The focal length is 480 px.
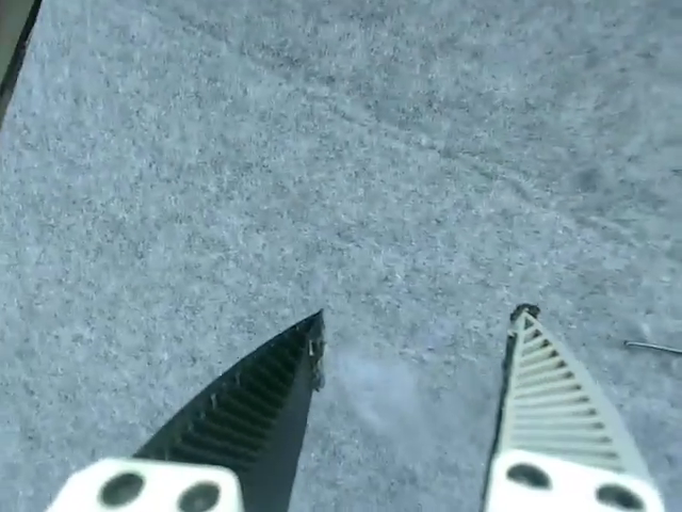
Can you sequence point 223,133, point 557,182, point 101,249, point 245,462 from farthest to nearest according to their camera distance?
point 101,249 > point 223,133 > point 557,182 > point 245,462

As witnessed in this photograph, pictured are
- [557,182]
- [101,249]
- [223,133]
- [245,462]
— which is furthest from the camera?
[101,249]

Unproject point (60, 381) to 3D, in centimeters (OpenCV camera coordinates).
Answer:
(-14.4, 6.4, 24.8)

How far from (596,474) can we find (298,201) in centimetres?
15.9

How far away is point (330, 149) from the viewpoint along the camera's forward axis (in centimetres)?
20.5

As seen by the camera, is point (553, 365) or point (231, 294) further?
point (231, 294)

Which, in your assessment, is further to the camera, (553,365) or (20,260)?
(20,260)

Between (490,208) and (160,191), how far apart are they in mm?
150

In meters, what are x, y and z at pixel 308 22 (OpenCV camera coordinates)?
(-0.014, -0.098, 0.204)

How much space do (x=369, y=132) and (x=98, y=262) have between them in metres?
0.148

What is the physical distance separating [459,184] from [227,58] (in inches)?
4.59

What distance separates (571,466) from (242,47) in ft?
0.663

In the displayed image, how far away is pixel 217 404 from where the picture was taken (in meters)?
0.097

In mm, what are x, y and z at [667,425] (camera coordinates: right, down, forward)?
(120, 62, 177)

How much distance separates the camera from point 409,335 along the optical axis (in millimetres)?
200

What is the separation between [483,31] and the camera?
0.187 m

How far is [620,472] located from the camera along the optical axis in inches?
2.93

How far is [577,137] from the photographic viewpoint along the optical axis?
0.180 m

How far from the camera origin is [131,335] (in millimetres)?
236

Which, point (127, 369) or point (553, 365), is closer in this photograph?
point (553, 365)

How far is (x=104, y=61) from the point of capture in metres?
0.232

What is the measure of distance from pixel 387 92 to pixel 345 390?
127 millimetres

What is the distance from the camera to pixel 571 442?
0.266ft
